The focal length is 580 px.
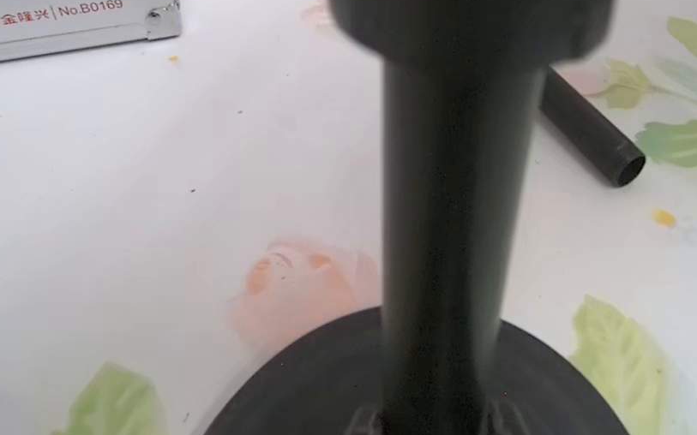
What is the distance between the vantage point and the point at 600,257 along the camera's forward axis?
194 millimetres

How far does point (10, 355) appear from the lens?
0.192 meters

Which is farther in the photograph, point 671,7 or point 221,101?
point 671,7

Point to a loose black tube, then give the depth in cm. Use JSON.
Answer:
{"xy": [592, 134], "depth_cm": 21.6}

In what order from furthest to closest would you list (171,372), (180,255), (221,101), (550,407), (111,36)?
(111,36) → (221,101) → (180,255) → (171,372) → (550,407)

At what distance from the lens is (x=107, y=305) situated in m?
0.200

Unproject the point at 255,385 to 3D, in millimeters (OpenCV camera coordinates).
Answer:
(-23, 40, 169)

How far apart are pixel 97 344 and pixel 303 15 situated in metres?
0.188

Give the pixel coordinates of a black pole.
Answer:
(442, 240)

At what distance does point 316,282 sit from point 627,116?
154 mm

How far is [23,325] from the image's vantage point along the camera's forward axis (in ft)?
0.650

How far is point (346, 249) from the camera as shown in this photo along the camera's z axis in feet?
0.675

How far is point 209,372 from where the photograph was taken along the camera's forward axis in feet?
0.596

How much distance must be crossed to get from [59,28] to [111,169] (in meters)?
0.088

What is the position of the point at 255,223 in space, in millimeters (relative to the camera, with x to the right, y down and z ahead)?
(-31, 0, 217)

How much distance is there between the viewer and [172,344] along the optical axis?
0.189 meters

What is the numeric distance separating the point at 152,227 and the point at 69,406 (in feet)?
0.197

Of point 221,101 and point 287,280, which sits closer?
point 287,280

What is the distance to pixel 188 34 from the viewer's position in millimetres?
303
